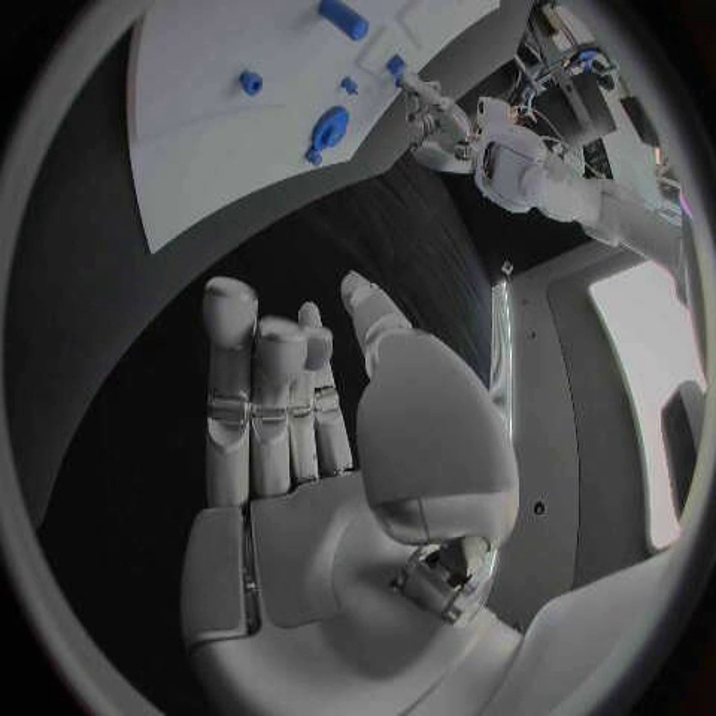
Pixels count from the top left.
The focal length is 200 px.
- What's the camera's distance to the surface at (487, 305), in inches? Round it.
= 73
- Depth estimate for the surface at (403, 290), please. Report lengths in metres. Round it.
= 1.01
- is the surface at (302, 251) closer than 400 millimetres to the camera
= No
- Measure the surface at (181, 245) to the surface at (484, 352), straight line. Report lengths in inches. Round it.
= 78
